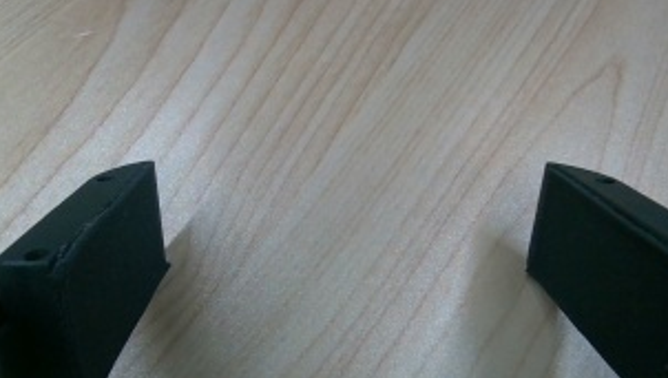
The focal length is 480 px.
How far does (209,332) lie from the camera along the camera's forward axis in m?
0.094

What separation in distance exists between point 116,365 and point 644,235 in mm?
93

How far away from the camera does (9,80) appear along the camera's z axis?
118 mm

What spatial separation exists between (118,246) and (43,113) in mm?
63

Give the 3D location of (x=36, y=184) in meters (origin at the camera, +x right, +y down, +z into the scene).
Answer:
(-0.068, -0.001, 0.106)

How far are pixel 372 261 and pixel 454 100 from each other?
48mm

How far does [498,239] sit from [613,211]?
0.114 ft

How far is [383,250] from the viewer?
0.104 meters

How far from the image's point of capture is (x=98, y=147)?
11.1 centimetres

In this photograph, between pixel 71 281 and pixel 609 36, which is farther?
pixel 609 36

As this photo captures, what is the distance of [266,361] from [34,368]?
42mm

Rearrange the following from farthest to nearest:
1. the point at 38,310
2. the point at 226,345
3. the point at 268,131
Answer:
1. the point at 268,131
2. the point at 226,345
3. the point at 38,310

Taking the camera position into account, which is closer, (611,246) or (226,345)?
(611,246)

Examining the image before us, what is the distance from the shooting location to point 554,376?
94 mm

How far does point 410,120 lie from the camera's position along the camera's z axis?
0.119 meters

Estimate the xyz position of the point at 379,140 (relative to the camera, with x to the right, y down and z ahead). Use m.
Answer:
(0.011, -0.012, 0.116)

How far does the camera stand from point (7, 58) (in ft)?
0.398

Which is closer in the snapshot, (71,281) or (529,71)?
(71,281)

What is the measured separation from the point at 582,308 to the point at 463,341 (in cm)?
2.5

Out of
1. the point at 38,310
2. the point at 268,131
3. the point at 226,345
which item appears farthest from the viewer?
the point at 268,131

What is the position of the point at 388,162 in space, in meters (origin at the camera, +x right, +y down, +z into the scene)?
(0.012, -0.006, 0.113)

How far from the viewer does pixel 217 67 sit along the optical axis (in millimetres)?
123

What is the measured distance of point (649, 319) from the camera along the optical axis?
6.7 cm
